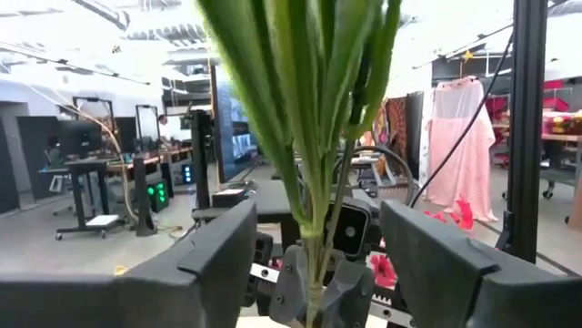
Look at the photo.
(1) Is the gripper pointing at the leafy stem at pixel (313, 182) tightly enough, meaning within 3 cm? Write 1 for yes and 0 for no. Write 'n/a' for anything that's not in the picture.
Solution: 1
